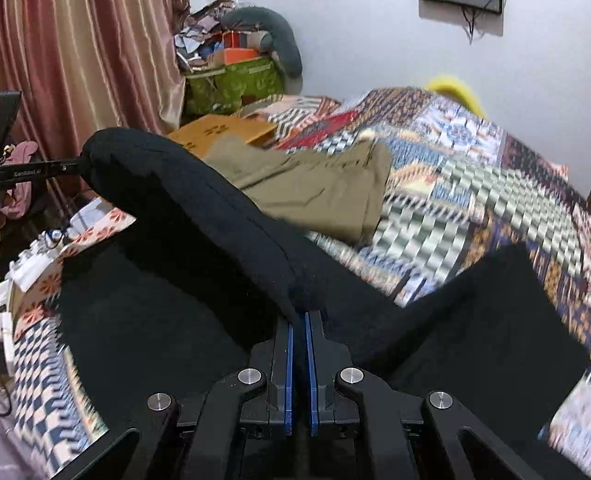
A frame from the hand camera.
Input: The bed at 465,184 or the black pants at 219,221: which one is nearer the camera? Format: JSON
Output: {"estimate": "black pants"}
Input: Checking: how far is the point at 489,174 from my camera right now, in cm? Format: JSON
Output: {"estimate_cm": 36.2}
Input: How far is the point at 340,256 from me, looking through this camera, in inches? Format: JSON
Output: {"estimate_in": 11.6}
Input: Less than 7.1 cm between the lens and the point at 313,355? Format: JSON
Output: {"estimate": false}
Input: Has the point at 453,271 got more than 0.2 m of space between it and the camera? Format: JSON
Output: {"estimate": true}
